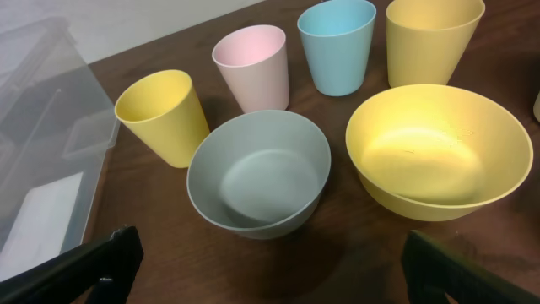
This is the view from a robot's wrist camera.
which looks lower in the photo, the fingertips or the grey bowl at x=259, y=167 The fingertips
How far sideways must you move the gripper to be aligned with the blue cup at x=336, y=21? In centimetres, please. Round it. 7 centimetres to the right
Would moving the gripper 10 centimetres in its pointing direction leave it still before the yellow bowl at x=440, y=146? Yes
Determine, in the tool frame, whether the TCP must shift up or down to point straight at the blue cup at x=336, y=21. Up
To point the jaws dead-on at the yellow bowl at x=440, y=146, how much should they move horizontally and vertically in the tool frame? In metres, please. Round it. 0.15 metres to the right / 0.03 metres down
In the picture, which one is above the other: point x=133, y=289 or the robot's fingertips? The robot's fingertips
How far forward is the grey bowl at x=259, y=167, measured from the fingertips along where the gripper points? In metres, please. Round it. About 0.17 metres
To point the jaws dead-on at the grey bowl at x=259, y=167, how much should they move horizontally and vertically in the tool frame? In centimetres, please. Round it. 1 centimetre to the left / 6 centimetres down
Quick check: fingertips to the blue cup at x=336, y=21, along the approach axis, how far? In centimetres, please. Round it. About 26 centimetres
